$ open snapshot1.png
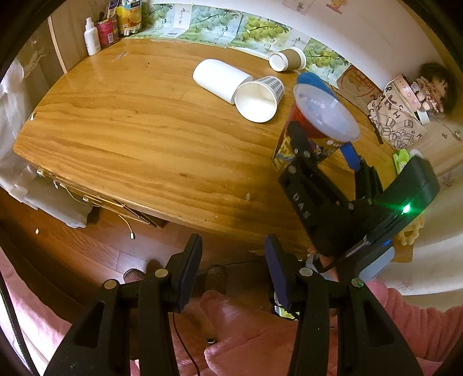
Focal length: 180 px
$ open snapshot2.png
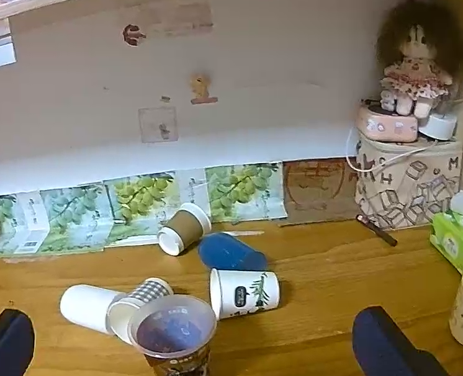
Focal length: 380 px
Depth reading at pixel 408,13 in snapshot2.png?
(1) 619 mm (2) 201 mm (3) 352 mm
(1) 619 mm
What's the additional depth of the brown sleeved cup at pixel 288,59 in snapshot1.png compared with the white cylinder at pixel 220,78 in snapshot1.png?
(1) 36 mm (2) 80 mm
(2) 80 mm
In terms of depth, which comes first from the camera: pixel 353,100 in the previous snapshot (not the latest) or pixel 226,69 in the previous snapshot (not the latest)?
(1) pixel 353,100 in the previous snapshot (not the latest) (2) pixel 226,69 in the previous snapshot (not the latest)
(2) pixel 226,69 in the previous snapshot (not the latest)
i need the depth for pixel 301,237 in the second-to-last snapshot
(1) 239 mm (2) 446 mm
(1) 239 mm
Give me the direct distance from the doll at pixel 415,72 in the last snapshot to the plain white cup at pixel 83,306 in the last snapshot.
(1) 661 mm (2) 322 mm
(1) 661 mm
